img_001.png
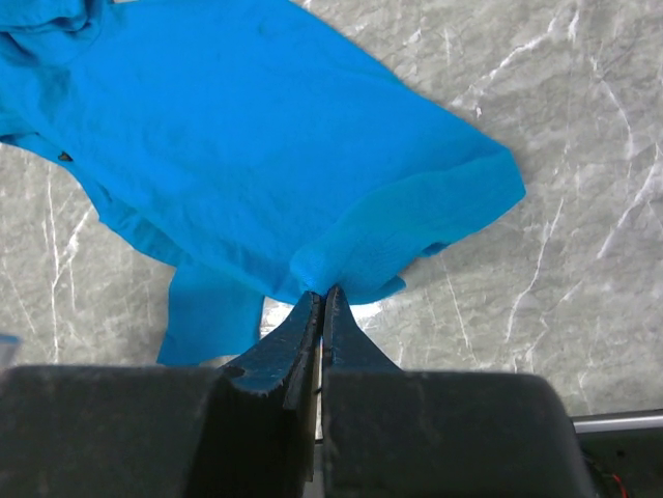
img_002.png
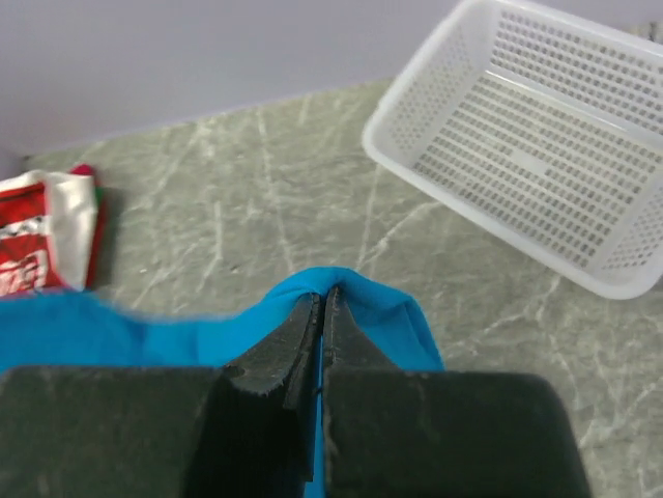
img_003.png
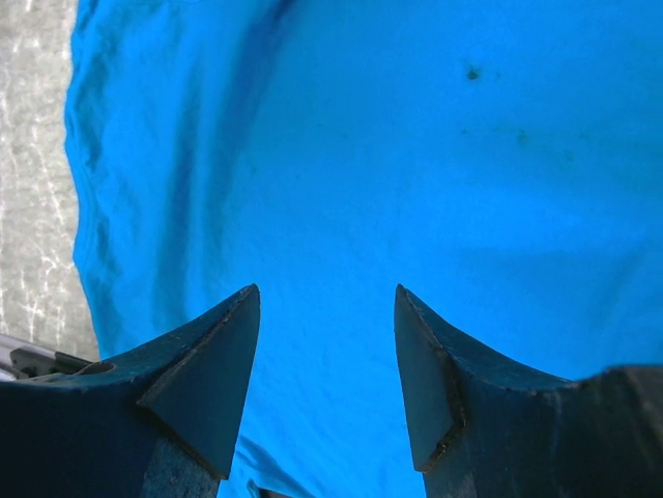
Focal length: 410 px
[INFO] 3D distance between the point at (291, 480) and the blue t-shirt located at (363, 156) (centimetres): 30.8
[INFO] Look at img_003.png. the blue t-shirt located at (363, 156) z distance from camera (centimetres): 27.2
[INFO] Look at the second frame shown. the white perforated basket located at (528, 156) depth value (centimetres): 54.0
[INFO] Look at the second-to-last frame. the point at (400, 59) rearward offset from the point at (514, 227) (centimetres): 9.2
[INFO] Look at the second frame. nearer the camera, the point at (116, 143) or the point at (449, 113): point at (449, 113)
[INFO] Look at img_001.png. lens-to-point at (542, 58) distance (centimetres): 32.3
